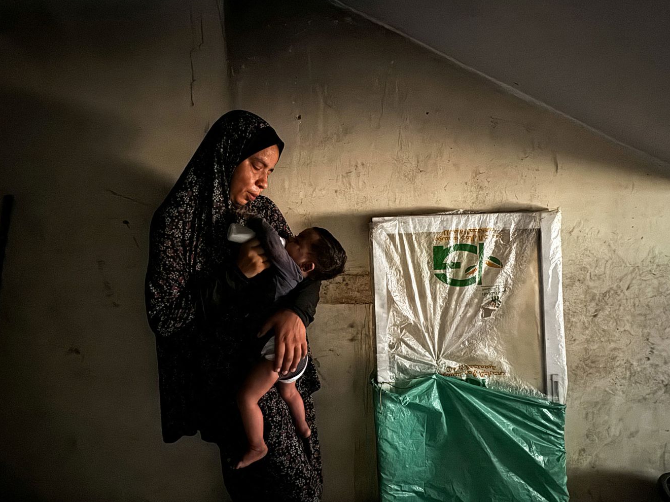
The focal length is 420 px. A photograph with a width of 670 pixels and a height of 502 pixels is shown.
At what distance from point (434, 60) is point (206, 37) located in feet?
2.58

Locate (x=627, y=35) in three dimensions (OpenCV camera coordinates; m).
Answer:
(0.69, -0.51, 1.04)

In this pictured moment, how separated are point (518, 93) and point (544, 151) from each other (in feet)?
0.71

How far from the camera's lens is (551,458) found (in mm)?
1416

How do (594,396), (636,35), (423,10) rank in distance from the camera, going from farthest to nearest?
(594,396) → (423,10) → (636,35)

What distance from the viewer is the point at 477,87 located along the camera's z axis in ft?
4.83

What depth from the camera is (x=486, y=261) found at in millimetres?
1452

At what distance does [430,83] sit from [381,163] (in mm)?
317

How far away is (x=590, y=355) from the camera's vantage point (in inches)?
60.4

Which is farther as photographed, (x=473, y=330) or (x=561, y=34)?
(x=473, y=330)

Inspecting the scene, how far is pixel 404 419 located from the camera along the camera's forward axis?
1414 mm

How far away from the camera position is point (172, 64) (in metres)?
1.44

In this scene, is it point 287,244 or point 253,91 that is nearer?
point 287,244

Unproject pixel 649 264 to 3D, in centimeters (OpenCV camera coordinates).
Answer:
(109, 5, 151)

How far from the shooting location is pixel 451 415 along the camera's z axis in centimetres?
143

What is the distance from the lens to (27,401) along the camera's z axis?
1.48 metres

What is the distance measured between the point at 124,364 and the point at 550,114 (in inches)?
68.3

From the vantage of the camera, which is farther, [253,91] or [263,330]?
[253,91]

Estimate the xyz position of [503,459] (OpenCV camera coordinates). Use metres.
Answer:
(0.56, 0.69, 1.42)

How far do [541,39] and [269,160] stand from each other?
0.81 m

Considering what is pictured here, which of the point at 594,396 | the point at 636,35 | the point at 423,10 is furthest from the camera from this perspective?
the point at 594,396

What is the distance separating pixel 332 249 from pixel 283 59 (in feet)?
2.45

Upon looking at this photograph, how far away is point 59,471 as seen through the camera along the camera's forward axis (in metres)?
1.51
